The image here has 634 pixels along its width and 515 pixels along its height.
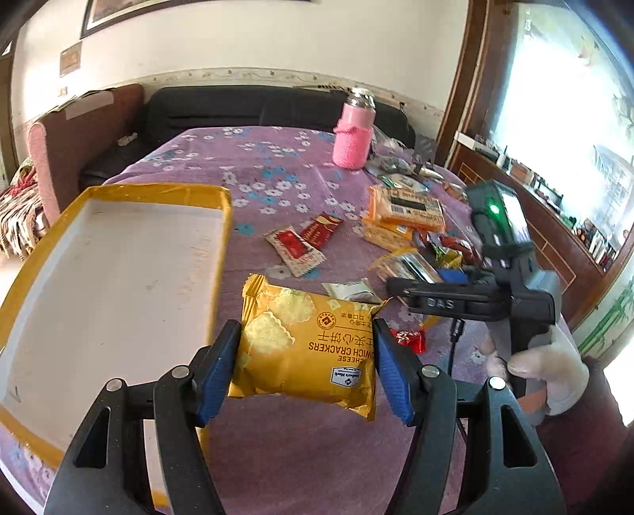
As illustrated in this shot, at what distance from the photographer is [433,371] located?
0.072 m

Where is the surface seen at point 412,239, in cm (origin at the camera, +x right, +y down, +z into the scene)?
(15.1, -2.8, 32.2)

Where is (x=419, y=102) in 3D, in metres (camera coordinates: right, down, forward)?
(0.871, -1.210, 1.444)

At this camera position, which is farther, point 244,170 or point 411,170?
point 411,170

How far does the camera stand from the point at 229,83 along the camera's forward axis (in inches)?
51.00

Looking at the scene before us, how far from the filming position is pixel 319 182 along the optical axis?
1.348 feet

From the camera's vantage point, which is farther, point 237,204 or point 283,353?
point 237,204

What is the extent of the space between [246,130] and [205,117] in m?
0.913

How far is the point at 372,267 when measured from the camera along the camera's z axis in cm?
28.1

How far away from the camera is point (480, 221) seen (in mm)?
141

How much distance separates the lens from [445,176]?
0.623 m

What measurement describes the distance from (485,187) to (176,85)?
1914mm

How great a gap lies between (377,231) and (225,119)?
1.384 meters

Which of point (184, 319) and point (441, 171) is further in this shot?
point (441, 171)

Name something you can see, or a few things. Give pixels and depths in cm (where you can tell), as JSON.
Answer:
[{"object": "pink bottle", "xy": [354, 136], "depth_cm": 45.5}, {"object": "yellow-rimmed tray", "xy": [222, 222]}]

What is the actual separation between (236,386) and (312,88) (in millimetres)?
1777

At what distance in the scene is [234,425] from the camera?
13.4 centimetres

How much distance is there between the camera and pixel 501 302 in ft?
0.405
